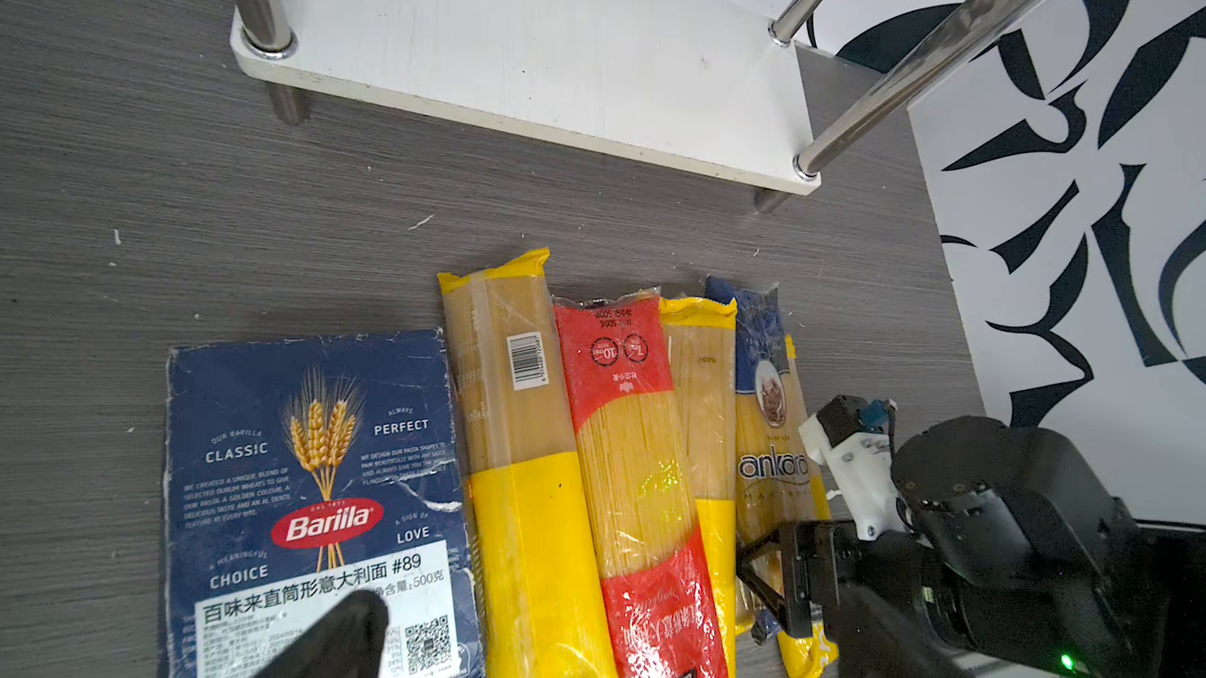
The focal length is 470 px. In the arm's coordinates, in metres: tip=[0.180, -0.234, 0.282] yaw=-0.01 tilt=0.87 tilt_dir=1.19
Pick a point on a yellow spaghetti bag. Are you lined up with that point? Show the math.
Yellow spaghetti bag: at (551, 661)
Where the gripper would land if it went straight down: (463, 558)
Error right in the image ≈ 0.057 m
Error up in the image ≈ -0.054 m
Image right, in the arm's axes = (cos(yaw), sin(yaw)) = (cos(-0.01), sin(-0.01)) = (1.000, -0.010)
Image up, in the arm's axes = (-sin(yaw), cos(yaw)) = (0.010, 1.000)
Move = error right · image right + error up · image up = 0.057 · (1.000, -0.010) + (-0.054) · (0.010, 1.000) = (0.056, -0.055) m
Target = tip + move = (0.180, -0.234) + (0.056, -0.055) = (0.236, -0.289) m
Length of the move = √(0.056² + (-0.055)²) = 0.078 m
Lined up (within 0.02 m)? 0.078 ≥ 0.02, so no
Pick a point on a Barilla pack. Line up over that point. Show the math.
Barilla pack: at (314, 507)
Where the gripper would land if it went straight down: (463, 558)
Error right in the image ≈ -0.078 m
Error up in the image ≈ 0.025 m
Image right, in the arm's axes = (cos(yaw), sin(yaw)) = (cos(-0.01), sin(-0.01)) = (1.000, -0.010)
Image up, in the arm's axes = (-sin(yaw), cos(yaw)) = (0.010, 1.000)
Move = error right · image right + error up · image up = -0.078 · (1.000, -0.010) + 0.025 · (0.010, 1.000) = (-0.078, 0.026) m
Target = tip + move = (0.180, -0.234) + (-0.078, 0.026) = (0.102, -0.208) m
Length of the move = √((-0.078)² + 0.026²) = 0.082 m
Already lined up (within 0.02 m)? 0.082 ≥ 0.02, so no
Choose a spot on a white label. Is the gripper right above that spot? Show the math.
White label: at (523, 344)
Where the gripper would land if it went straight down: (463, 558)
Error right in the image ≈ 0.034 m
Error up in the image ≈ 0.132 m
Image right, in the arm's axes = (cos(yaw), sin(yaw)) = (cos(-0.01), sin(-0.01)) = (1.000, -0.010)
Image up, in the arm's axes = (-sin(yaw), cos(yaw)) = (0.010, 1.000)
Move = error right · image right + error up · image up = 0.034 · (1.000, -0.010) + 0.132 · (0.010, 1.000) = (0.035, 0.132) m
Target = tip + move = (0.180, -0.234) + (0.035, 0.132) = (0.215, -0.102) m
Length of the move = √(0.035² + 0.132²) = 0.137 m
Lined up (within 0.02 m)? 0.137 ≥ 0.02, so no
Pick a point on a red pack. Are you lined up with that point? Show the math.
Red pack: at (616, 361)
Where the gripper would land if it went straight down: (463, 558)
Error right in the image ≈ 0.103 m
Error up in the image ≈ 0.125 m
Image right, in the arm's axes = (cos(yaw), sin(yaw)) = (cos(-0.01), sin(-0.01)) = (1.000, -0.010)
Image up, in the arm's axes = (-sin(yaw), cos(yaw)) = (0.010, 1.000)
Move = error right · image right + error up · image up = 0.103 · (1.000, -0.010) + 0.125 · (0.010, 1.000) = (0.104, 0.124) m
Target = tip + move = (0.180, -0.234) + (0.104, 0.124) = (0.284, -0.110) m
Length of the move = √(0.104² + 0.124²) = 0.162 m
Lined up (within 0.02 m)? 0.162 ≥ 0.02, so no
